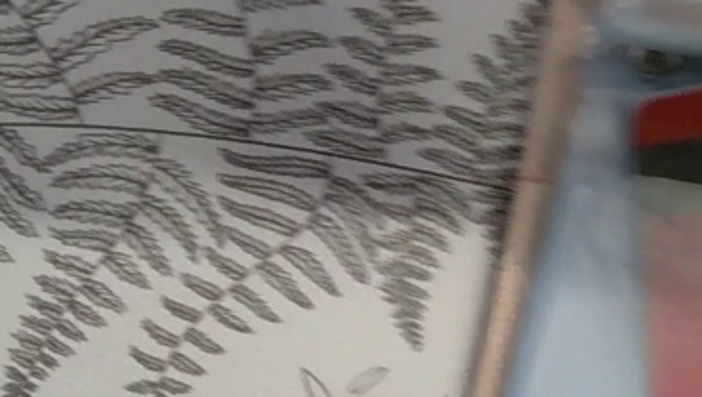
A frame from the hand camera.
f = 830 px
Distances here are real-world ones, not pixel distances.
How far from point (449,388) is point (536,355)? -> 0.6 inches.
Point (269,65) — depth? -> 4.6 inches.
Is the gap between the camera and point (517,105) smaller than 9 inches? -> Yes.
From where this photo was taken, how far away is point (449,388)? -> 5.3 inches.
how far apart point (111,350) and point (632,44) -> 3.6 inches.
